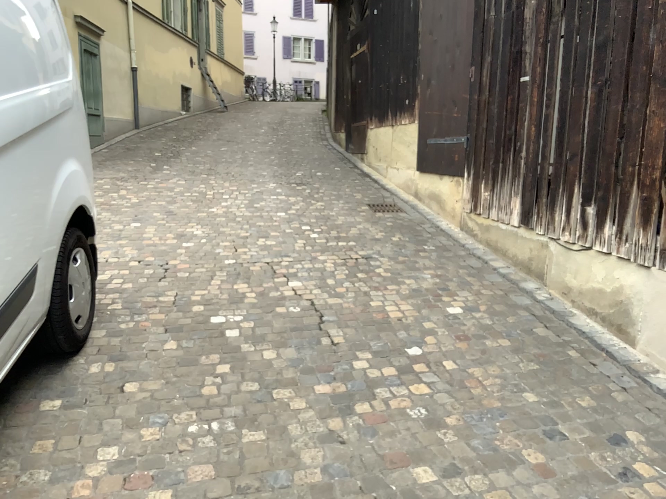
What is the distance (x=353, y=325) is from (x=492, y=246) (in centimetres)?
203

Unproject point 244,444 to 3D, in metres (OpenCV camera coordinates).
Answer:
(-0.35, 0.81, 2.32)

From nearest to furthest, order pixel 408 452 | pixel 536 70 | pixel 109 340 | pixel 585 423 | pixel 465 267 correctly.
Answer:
pixel 408 452
pixel 585 423
pixel 109 340
pixel 536 70
pixel 465 267

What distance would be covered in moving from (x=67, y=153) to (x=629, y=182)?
302 cm

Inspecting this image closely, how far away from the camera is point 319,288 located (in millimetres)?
4090

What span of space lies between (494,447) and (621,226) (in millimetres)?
1656

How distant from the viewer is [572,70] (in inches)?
146

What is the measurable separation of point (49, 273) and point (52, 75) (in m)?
0.98

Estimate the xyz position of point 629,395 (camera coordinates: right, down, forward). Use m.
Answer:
(1.51, 0.73, 2.78)

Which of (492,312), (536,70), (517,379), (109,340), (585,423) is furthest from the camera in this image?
(536,70)

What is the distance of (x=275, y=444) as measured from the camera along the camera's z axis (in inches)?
91.9

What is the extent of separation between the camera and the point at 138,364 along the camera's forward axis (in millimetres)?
2930

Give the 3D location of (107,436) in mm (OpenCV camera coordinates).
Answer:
(-923, 782, 2328)

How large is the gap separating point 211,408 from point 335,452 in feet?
2.12

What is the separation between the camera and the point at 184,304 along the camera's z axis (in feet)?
12.2

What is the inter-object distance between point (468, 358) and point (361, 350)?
59 centimetres

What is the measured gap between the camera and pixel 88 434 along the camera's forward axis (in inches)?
92.2

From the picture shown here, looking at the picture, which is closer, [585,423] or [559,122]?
[585,423]

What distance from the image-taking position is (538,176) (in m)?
4.14

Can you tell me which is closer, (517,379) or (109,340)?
(517,379)

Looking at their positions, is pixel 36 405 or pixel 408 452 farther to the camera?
pixel 36 405

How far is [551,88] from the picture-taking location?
3959 millimetres

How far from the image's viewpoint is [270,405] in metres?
2.62
